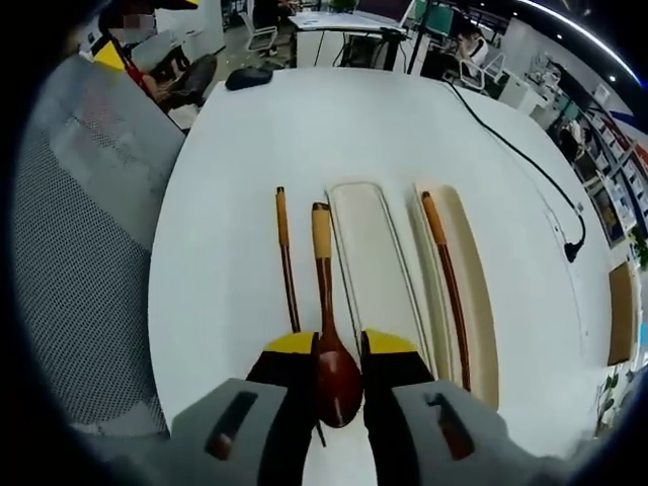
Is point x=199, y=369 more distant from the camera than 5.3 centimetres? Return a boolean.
True
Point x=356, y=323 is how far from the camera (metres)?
0.153
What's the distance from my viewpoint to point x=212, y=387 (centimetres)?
11.7
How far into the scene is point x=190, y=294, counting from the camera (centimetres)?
15.0
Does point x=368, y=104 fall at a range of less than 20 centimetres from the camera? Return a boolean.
False
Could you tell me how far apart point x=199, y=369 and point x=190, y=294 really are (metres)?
0.065
